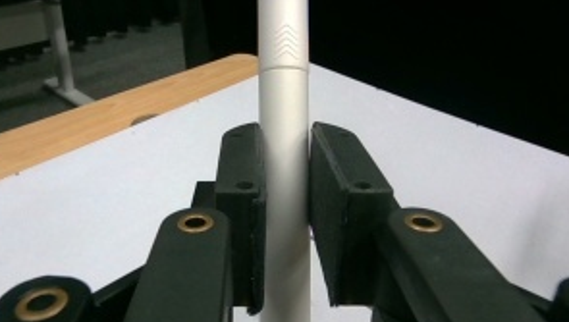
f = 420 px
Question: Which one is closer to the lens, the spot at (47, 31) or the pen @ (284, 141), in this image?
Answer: pen @ (284, 141)

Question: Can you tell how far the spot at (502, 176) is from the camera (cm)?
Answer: 41.9

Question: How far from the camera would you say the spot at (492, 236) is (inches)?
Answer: 13.4

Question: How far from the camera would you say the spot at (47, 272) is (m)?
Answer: 0.248

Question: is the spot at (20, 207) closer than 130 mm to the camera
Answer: no

